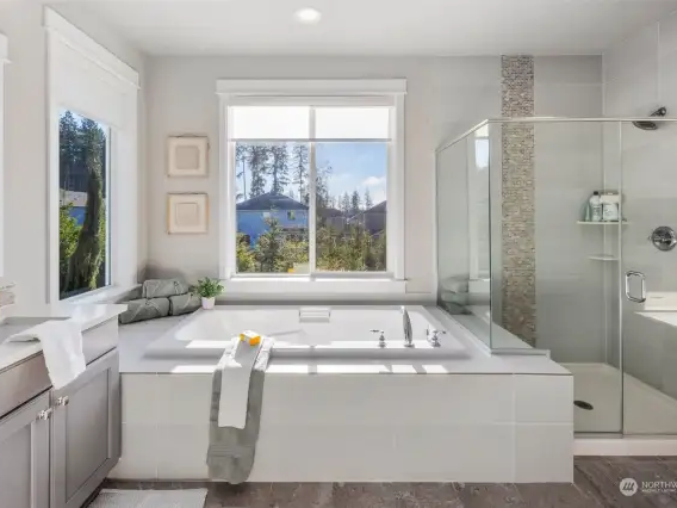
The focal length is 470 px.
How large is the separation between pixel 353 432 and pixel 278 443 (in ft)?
1.18

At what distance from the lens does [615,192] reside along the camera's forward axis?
3.24 m

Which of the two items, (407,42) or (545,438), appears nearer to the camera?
(545,438)

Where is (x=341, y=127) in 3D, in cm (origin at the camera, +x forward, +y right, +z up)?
(382, 2, 103)

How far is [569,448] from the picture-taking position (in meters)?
2.24

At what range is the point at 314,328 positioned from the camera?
346 cm

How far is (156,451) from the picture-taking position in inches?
87.8

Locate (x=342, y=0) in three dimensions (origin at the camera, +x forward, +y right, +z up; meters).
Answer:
(2.80, 0.02, 1.50)

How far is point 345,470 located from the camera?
7.35ft

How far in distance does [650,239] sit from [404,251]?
1.62m

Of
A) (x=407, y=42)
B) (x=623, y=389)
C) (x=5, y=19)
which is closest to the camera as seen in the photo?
(x=5, y=19)

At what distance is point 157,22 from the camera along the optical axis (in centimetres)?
306

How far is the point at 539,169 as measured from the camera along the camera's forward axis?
142 inches

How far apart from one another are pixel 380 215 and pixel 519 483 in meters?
2.20

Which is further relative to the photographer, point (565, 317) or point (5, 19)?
point (565, 317)

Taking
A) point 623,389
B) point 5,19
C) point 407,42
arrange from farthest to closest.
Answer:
point 407,42
point 623,389
point 5,19

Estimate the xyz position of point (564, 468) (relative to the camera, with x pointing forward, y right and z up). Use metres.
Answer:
(2.25, 1.06, -1.01)

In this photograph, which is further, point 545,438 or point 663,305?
point 663,305

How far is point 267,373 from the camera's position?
88.4 inches

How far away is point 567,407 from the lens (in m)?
2.25

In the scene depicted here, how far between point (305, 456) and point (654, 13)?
11.1ft

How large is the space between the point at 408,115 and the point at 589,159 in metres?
1.35

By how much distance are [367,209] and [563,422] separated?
216 centimetres
